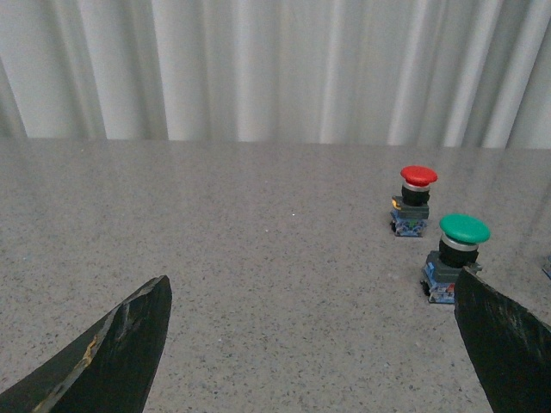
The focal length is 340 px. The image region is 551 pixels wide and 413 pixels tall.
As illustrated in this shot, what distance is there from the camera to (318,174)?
550mm

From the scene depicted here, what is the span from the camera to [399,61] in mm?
612

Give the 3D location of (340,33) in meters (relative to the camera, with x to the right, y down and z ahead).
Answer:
(0.112, -0.305, 0.586)

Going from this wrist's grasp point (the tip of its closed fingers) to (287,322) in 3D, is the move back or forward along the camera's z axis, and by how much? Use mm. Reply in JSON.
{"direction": "forward", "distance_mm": 180}

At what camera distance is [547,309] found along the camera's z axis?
30.0 centimetres

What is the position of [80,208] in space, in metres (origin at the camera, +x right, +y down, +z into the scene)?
(-0.251, -0.004, 0.440)

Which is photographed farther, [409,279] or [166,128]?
[166,128]

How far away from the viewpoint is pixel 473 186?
0.52m

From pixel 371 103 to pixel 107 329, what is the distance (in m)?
0.66

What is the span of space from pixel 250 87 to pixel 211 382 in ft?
1.72

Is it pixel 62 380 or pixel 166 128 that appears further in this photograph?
pixel 166 128

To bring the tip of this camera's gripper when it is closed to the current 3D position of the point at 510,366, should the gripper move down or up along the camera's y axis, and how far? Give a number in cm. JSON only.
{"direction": "down", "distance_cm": 1.7}

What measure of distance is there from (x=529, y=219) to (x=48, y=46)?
2.671 feet

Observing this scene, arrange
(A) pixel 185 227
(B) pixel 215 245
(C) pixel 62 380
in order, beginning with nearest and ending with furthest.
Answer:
(C) pixel 62 380, (B) pixel 215 245, (A) pixel 185 227

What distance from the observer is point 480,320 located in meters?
0.09

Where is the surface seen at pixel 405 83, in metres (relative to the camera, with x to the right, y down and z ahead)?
(0.238, -0.233, 0.622)

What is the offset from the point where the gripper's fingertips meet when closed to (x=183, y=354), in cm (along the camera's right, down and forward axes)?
(-7.8, 8.7, 15.1)

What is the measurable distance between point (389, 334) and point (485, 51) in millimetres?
561

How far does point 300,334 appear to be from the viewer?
271 millimetres

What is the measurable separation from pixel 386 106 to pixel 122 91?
19.70 inches

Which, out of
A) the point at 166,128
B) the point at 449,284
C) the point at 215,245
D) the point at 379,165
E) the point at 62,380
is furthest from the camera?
the point at 166,128

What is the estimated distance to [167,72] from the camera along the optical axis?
0.61 metres

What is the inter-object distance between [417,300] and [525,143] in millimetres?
561

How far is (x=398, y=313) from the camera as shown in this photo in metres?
0.29

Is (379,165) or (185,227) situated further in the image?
(379,165)

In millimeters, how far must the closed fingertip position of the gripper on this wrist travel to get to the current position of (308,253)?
264

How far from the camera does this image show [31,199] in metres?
0.46
